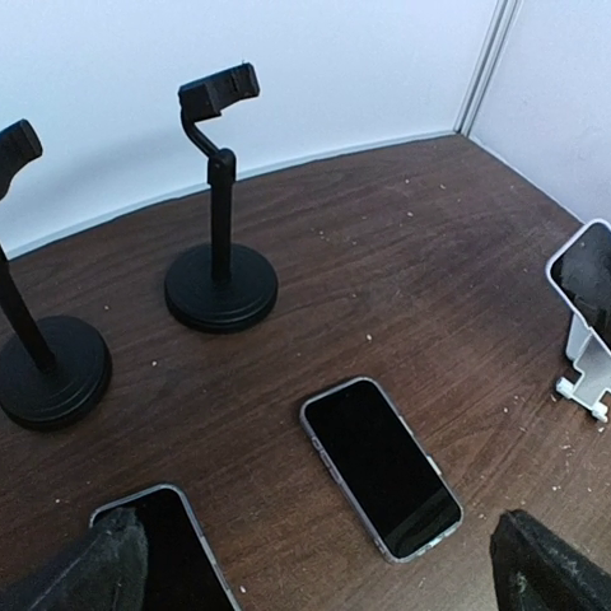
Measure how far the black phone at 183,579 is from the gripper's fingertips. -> The gap is 0.210 meters.
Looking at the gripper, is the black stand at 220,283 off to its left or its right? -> Hmm, left.
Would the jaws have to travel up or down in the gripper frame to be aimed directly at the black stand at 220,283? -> It's down.
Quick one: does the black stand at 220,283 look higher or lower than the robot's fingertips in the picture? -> In the picture, the black stand at 220,283 appears higher than the robot's fingertips.
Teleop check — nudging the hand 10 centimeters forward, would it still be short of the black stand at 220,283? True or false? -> True
